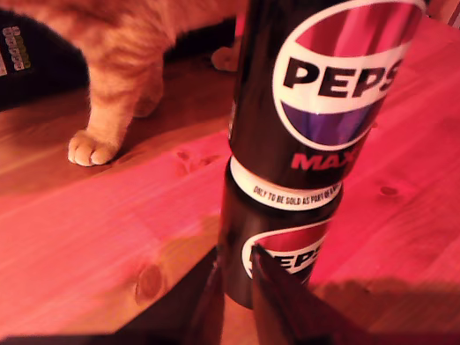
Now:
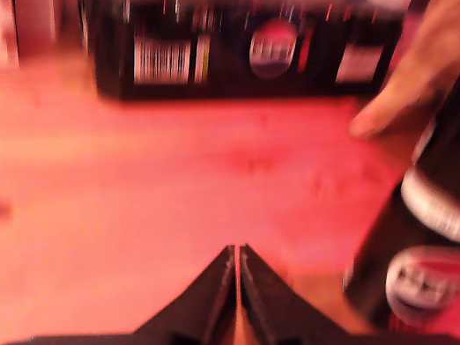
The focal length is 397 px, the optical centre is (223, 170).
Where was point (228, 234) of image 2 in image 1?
[87, 250]
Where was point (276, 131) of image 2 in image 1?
hidden
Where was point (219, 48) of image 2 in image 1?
[34, 32]
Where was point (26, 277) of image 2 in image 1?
out of view
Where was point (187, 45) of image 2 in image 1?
out of view
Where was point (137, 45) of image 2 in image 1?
out of view
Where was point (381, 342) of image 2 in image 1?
on the gripper
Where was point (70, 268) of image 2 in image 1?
out of view
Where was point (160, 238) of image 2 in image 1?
[5, 282]
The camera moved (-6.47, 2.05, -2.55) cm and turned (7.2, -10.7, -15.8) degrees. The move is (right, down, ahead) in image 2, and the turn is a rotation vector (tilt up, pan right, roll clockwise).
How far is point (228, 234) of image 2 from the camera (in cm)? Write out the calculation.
Match in image 1: (87, 250)
Lens distortion: small
With the camera's turn undone = (87, 250) rotated by (-7.2, 10.7, 15.8) degrees = (140, 268)
Shift in x = 140 - 228 = -88 px
Pixels from centre = 140 - 223 = -83 px
Depth = (focal length * move right - pixels from centre * move ahead) / shift = (397 * (-6.47) - (-83) * (-2.55)) / (-88) = (-2568.59 - 211.65) / (-88) = -2780.24 / (-88) = 31.6 cm
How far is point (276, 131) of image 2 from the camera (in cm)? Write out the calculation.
Match in image 1: hidden, so can't triangulate
Depth: about 46.0 cm
